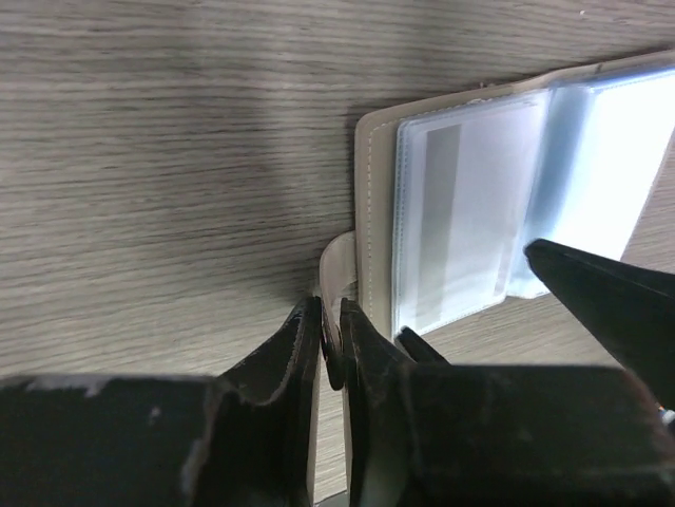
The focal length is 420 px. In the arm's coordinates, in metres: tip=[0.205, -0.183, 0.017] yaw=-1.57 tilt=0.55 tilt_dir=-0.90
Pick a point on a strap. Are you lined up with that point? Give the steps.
Strap: pixel (339, 258)
Where the gripper would land: (321, 296)
Offset right in the image ≈ 0.007 m
Offset up in the image ≈ 0.016 m
Image right, in the arm's axes = (cos(yaw), sin(yaw)) = (cos(-1.57), sin(-1.57)) = (0.001, -1.000)
Image up, in the arm's axes = (-sin(yaw), cos(yaw)) = (1.000, 0.001)
Move = offset right × image right + offset up × image up = 0.007 × (0.001, -1.000) + 0.016 × (1.000, 0.001) = (0.016, -0.007) m
Goal = tip + move = (0.205, -0.183) + (0.016, -0.007) = (0.221, -0.190) m
Length of the move = √(0.016² + (-0.007)²) = 0.017 m
Lined up (within 0.02 m)? 0.017 < 0.02, so yes
